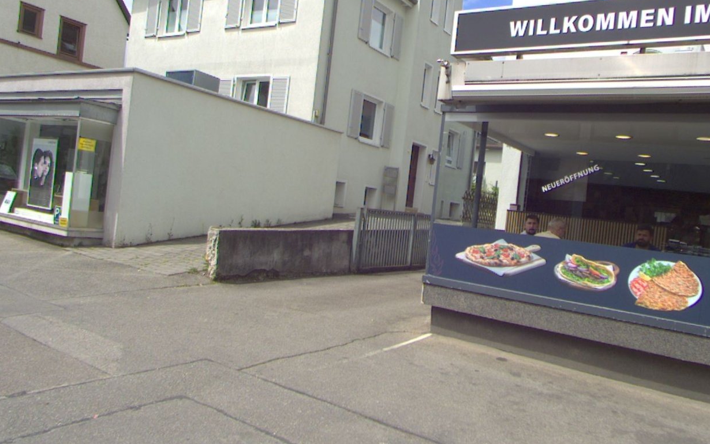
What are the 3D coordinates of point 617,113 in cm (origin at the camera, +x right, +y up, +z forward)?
(260, 103, 547)

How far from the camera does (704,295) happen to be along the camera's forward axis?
16.5ft

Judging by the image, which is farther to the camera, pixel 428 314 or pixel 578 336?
pixel 428 314

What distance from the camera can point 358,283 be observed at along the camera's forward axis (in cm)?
1029

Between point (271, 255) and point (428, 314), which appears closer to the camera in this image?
point (428, 314)

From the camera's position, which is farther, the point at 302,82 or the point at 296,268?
the point at 302,82

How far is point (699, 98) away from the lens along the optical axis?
4.80 m

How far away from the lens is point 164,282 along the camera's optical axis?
8147 mm

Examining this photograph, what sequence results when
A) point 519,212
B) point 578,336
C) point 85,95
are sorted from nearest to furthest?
point 578,336, point 519,212, point 85,95

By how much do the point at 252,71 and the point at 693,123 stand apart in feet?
45.2

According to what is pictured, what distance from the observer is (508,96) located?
229 inches

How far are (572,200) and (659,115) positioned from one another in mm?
4226

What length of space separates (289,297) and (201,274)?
146 centimetres

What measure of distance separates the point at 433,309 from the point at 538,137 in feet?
9.32

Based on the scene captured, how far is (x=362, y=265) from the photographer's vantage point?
11.5 meters

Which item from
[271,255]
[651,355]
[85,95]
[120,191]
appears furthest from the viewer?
[85,95]

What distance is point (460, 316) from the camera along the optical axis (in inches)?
256

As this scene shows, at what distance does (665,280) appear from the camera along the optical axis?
5.23 m

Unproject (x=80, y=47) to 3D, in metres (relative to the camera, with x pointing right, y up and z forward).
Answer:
(-11.69, 7.19, 25.03)

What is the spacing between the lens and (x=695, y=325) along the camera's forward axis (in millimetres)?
5034

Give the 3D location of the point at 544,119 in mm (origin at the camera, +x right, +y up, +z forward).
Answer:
(2017, 1054, 5949)

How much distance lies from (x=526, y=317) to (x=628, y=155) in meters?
3.75

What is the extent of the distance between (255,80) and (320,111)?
2.60 meters
